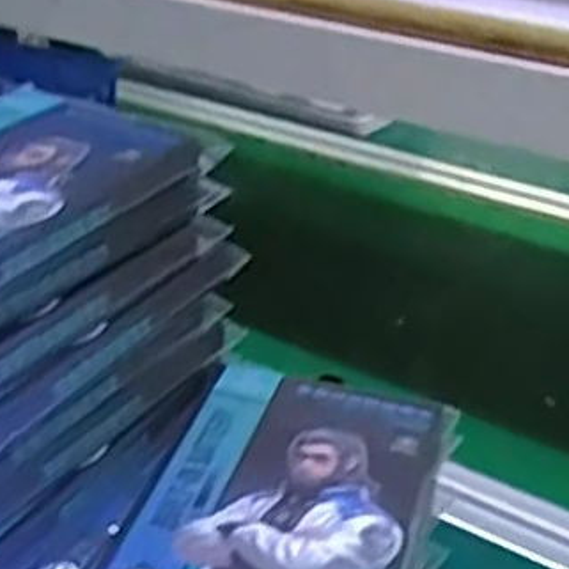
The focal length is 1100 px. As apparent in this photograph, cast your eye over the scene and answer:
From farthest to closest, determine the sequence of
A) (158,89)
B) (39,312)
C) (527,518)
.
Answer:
(158,89) > (527,518) > (39,312)

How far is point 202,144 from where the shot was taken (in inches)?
16.35

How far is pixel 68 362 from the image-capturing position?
382mm

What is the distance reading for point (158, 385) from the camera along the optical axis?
0.434 metres

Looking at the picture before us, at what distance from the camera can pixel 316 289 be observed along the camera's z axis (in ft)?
2.518

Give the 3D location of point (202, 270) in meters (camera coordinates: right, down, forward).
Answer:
(-0.033, -0.006, 0.438)

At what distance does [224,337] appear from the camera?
0.466 meters

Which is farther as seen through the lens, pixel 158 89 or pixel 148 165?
pixel 158 89

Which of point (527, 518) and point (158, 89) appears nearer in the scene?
point (527, 518)

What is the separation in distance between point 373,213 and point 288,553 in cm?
43.3

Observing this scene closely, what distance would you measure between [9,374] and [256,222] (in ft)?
1.201

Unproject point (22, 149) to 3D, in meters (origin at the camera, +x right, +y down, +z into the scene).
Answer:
(-0.096, -0.049, 0.396)

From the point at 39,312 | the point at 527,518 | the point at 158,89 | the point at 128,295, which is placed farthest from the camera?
the point at 158,89

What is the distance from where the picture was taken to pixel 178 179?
0.412 m

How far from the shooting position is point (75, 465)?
402mm

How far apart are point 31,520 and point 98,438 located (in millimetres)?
40

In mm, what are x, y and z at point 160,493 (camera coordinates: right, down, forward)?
(-44, 74, 390)

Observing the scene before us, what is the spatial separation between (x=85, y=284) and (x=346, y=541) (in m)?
0.126

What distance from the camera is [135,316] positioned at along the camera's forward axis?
1.344 ft

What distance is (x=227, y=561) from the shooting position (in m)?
0.366

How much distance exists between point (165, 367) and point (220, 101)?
0.572m

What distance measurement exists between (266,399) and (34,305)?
0.121 m

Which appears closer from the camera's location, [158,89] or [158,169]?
[158,169]
